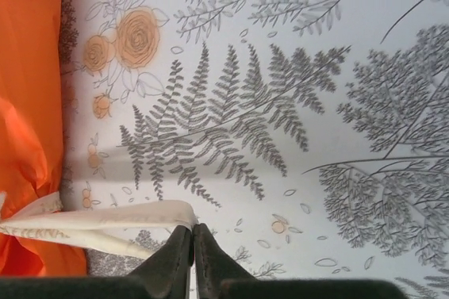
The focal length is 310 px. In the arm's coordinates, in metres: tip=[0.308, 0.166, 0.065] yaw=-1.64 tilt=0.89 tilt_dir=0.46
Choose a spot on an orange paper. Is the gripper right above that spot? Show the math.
Orange paper: pixel (5, 95)
Where the gripper would land: (239, 211)
Offset right in the image ≈ -0.147 m
Offset up in the image ≈ 0.074 m
Image right, in the arm's axes = (cos(yaw), sin(yaw)) = (cos(-1.64), sin(-1.64)) = (-0.069, -0.998)
Image up, in the arm's axes = (-sin(yaw), cos(yaw)) = (0.998, -0.069)
Move = offset right × image right + offset up × image up = -0.147 × (-0.069, -0.998) + 0.074 × (0.998, -0.069) = (0.084, 0.142) m
New position = tip + move = (0.308, 0.166) + (0.084, 0.142) = (0.392, 0.308) m
Distance to move = √(0.084² + 0.142²) = 0.165 m
Lined up (within 0.02 m)? 0.165 ≥ 0.02, so no
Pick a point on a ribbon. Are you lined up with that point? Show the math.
Ribbon: pixel (101, 218)
Where the gripper would land: (239, 211)
Offset right in the image ≈ -0.052 m
Offset up in the image ≈ 0.001 m
Image right, in the arm's axes = (cos(yaw), sin(yaw)) = (cos(-1.64), sin(-1.64)) = (-0.069, -0.998)
Image up, in the arm's axes = (-sin(yaw), cos(yaw)) = (0.998, -0.069)
Move = offset right × image right + offset up × image up = -0.052 × (-0.069, -0.998) + 0.001 × (0.998, -0.069) = (0.005, 0.052) m
New position = tip + move = (0.308, 0.166) + (0.005, 0.052) = (0.313, 0.218) m
Distance to move = √(0.005² + 0.052²) = 0.052 m
Lined up (within 0.02 m)? 0.052 ≥ 0.02, so no
